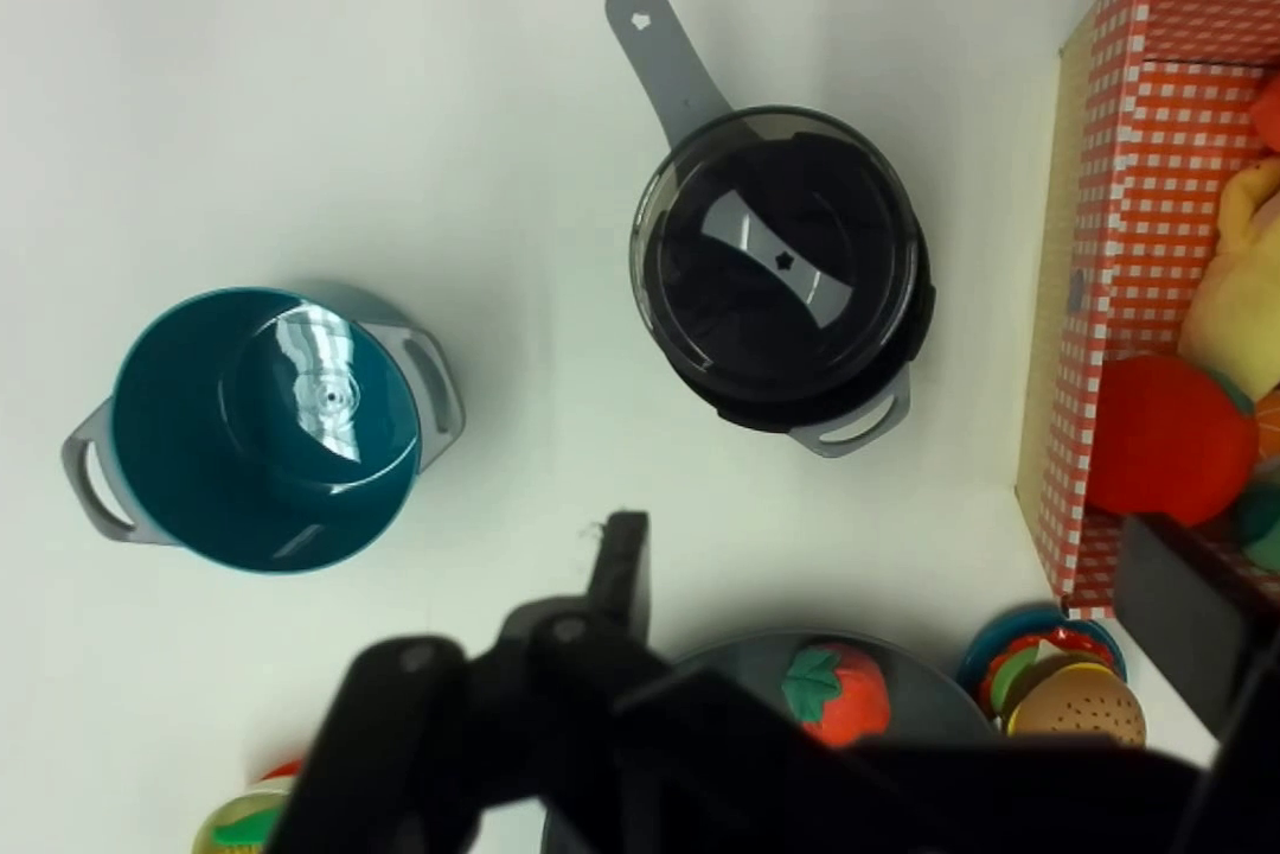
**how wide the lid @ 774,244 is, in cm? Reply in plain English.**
About 11.1cm.

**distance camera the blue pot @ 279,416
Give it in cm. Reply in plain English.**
Roughly 41.2cm.

